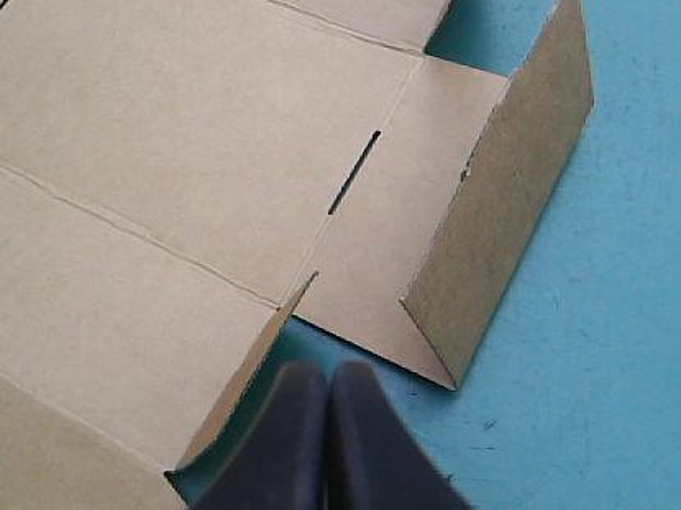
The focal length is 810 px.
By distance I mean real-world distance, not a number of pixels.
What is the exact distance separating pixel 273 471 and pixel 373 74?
427mm

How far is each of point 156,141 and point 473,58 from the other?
0.653 ft

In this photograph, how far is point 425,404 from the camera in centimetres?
40.9

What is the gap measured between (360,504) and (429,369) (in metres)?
0.33

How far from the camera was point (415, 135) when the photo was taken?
1.551 ft

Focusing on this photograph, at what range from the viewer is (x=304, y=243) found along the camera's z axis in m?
0.45

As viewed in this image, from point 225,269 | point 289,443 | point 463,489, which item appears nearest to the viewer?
point 289,443

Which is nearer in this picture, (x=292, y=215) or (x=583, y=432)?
(x=583, y=432)

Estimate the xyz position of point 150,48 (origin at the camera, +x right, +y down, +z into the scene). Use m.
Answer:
(-0.123, -0.133, 0.513)

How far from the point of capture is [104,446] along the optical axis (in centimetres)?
40.5

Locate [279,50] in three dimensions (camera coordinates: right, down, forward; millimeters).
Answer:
(-38, -130, 506)

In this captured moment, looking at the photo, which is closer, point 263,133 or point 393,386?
point 393,386

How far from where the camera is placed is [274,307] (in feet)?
1.42

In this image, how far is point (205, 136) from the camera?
483 millimetres

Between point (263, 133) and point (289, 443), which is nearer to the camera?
point (289, 443)

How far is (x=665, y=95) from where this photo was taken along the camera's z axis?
0.47 m

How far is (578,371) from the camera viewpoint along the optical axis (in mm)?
410

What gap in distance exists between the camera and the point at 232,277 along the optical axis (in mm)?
442

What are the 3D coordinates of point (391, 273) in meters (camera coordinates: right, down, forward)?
(0.027, 0.010, 0.437)

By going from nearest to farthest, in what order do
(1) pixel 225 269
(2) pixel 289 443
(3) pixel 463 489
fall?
(2) pixel 289 443
(3) pixel 463 489
(1) pixel 225 269

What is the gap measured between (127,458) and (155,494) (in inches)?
0.90

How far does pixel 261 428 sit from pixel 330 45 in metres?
0.43

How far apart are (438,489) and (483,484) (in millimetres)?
321
